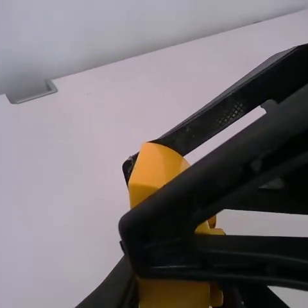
The alignment correction needed for the yellow-orange block at <154, 169> in the gripper's frame is 0.8 cm to the left and 3.7 cm up.
Measured at the fingertips, my distance to the yellow block at <173, 293> is 2.1 cm.
